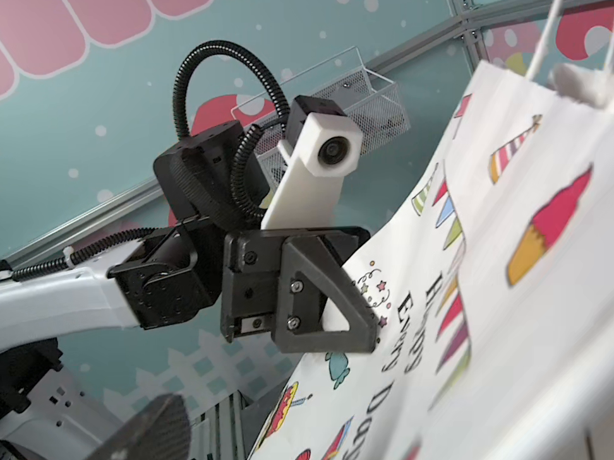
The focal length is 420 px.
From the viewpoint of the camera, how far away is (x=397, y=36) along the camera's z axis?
779 mm

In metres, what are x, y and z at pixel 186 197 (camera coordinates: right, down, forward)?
(-0.088, -0.025, 0.346)

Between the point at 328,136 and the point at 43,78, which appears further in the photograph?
the point at 43,78

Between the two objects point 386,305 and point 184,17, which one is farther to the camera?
point 184,17

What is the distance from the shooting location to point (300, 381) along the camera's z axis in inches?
10.89

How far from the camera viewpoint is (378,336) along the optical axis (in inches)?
8.49

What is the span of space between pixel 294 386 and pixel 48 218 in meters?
0.627

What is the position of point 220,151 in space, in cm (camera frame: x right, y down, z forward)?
(-6.0, -5.6, 32.7)

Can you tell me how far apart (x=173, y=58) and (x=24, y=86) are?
209mm

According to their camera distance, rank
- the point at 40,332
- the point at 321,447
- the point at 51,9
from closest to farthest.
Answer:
the point at 321,447 < the point at 40,332 < the point at 51,9

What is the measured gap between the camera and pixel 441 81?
81.4 cm

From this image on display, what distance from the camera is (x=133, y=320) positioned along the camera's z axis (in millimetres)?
395

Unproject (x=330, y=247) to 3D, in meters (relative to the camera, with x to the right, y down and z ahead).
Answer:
(0.017, 0.009, 0.270)

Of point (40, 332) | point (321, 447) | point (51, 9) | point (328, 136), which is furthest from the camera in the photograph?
point (51, 9)

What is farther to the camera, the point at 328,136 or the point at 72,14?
the point at 72,14

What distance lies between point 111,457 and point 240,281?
19.0 centimetres

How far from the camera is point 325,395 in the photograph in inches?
9.21

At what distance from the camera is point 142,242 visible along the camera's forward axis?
40.6cm

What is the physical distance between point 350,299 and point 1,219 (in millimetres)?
708

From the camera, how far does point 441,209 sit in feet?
0.632

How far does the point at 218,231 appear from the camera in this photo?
0.361m

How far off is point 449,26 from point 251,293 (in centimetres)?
71.0

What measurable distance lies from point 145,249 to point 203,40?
452mm
